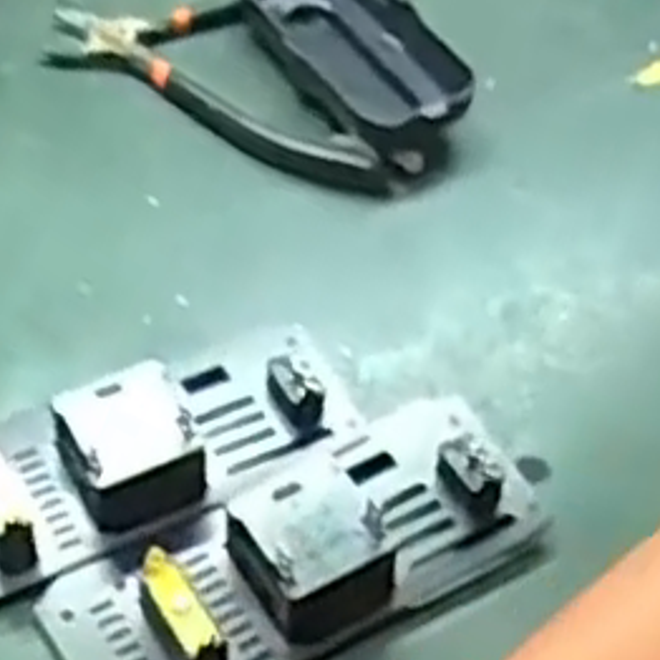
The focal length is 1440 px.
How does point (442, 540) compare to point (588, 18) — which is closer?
point (442, 540)

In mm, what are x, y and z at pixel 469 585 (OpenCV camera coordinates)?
(39, 72, 418)

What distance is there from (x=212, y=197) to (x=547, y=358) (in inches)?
5.11

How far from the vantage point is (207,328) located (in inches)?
18.67

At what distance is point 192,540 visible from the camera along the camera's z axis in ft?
1.397

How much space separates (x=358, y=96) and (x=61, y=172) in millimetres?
123

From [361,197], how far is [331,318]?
0.062 m

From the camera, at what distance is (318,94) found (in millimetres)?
542

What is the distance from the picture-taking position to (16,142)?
0.532 meters

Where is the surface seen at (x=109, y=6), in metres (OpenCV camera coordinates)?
(-0.091, -0.134, 0.588)

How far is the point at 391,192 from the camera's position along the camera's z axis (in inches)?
20.70

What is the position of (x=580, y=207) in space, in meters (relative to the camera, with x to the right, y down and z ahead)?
(0.091, -0.045, 0.530)

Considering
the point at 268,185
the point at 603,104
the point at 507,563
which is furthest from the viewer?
the point at 603,104

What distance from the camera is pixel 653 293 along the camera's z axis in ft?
1.665

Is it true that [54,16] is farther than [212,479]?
Yes

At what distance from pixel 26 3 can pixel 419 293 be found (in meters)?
0.217

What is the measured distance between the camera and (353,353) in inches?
18.68

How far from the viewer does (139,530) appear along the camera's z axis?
0.420 metres

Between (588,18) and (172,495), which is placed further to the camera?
(588,18)

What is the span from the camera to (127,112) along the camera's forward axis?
0.541 metres

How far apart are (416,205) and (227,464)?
13.6 cm

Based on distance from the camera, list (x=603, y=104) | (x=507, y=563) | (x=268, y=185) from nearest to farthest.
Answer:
(x=507, y=563)
(x=268, y=185)
(x=603, y=104)

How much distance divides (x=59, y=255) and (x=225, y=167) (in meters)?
0.071
